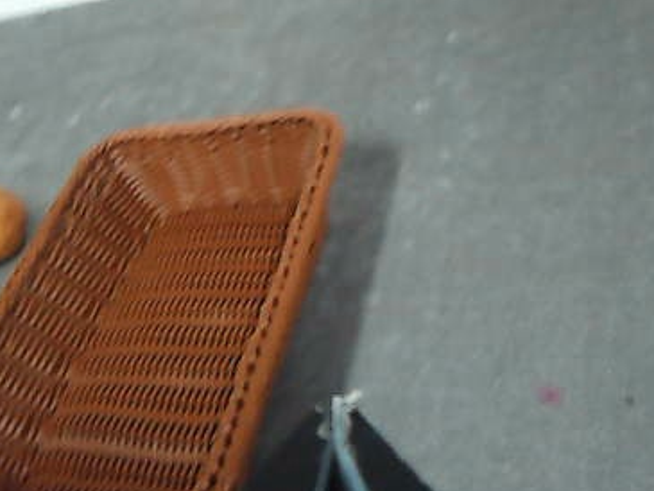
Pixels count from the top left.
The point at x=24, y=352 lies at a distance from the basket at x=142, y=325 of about 70 millimeters.
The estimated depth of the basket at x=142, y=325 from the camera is 508 millimeters.
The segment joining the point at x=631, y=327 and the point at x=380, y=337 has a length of 132 millimeters.
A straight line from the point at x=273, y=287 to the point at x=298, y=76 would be 287 millimeters long.
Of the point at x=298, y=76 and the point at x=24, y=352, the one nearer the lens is the point at x=24, y=352.
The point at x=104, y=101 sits 727 millimeters from the camera.
